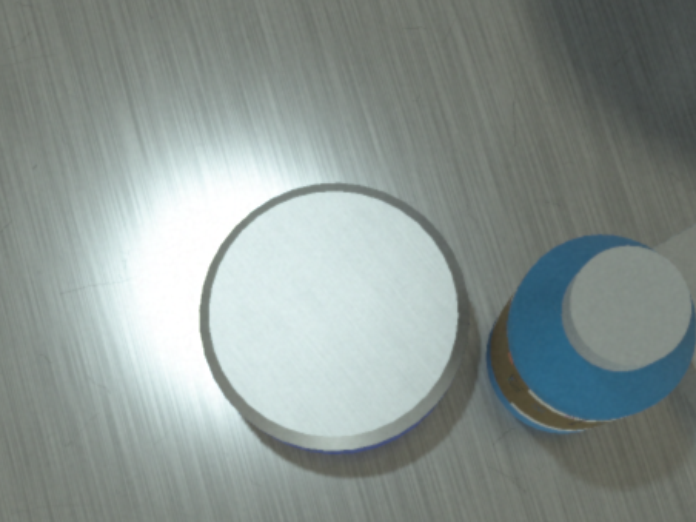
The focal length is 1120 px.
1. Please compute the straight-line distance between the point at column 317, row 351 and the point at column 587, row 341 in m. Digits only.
0.099
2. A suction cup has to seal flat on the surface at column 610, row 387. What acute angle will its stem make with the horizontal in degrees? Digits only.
31
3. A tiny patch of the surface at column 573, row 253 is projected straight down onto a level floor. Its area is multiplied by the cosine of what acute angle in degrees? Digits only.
59
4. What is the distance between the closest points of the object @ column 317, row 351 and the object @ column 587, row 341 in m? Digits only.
0.009
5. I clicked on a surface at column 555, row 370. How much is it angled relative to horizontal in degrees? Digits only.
59
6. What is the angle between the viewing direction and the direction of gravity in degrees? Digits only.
12
